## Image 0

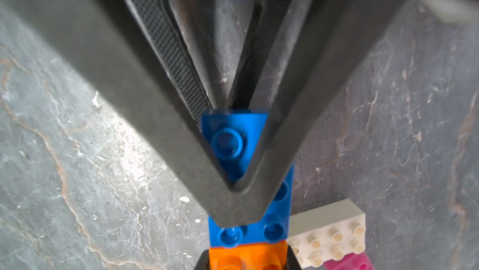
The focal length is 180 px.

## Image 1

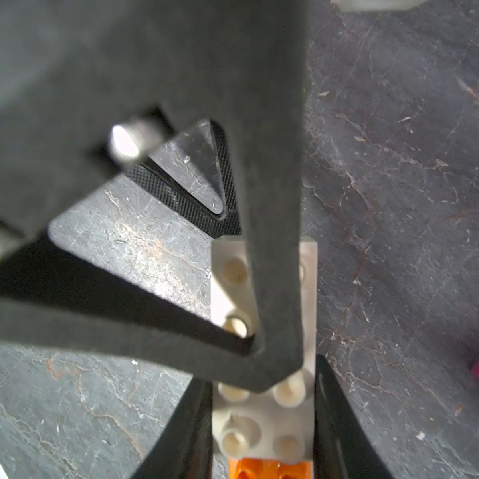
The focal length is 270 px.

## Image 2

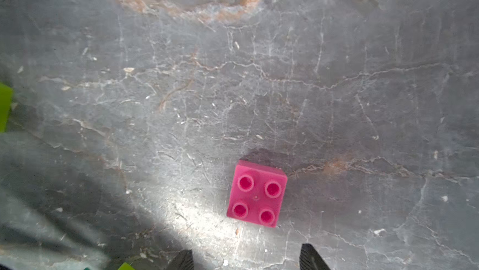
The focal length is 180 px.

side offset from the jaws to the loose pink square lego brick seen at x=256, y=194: right by 0.8 centimetres
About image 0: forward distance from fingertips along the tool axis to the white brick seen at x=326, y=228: 3.1 centimetres
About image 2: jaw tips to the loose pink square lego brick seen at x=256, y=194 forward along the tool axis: 2.8 centimetres
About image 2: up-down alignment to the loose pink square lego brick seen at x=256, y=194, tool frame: up by 2.1 centimetres
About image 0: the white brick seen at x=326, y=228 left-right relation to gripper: right
